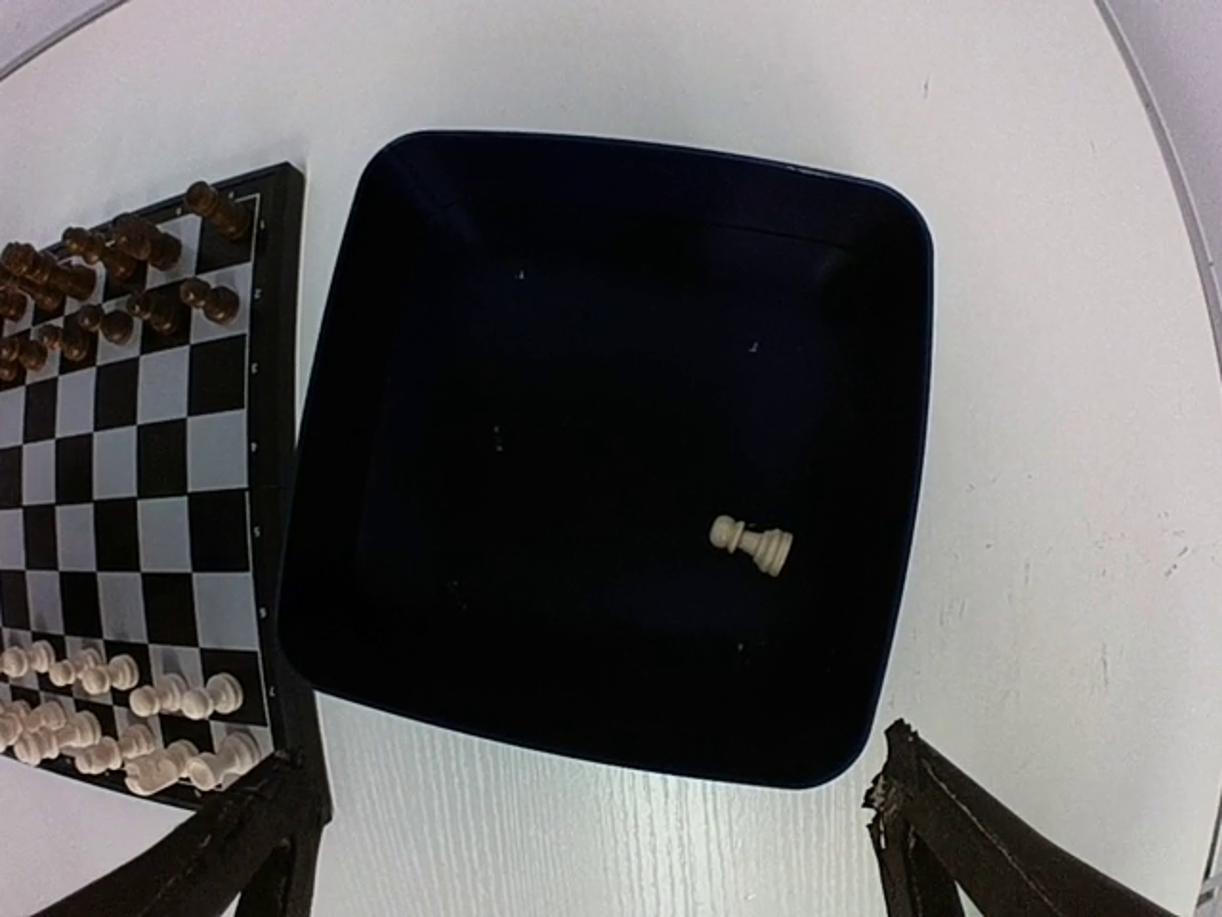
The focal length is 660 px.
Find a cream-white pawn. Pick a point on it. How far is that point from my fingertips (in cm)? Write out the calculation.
Where the fingertips would meet: at (593, 793), depth: about 9.3 cm
Cream-white pawn: at (766, 545), depth: about 21.4 cm
Forward = object depth - fingertip depth = 21.4 - 9.3 = 12.1 cm
Right of the fingertips: about 5.7 cm
Down from the fingertips: about -2.3 cm
Distance = sqrt(forward^2 + right^2 + down^2) = sqrt(12.1^2 + 5.7^2 + (-2.3)^2) = 13.6 cm
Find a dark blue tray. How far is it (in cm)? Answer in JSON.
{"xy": [596, 344], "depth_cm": 23.7}
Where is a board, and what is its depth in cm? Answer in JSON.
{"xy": [146, 453], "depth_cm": 24.0}
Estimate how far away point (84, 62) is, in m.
0.29
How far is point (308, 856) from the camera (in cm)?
8.6
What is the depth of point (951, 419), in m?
0.22
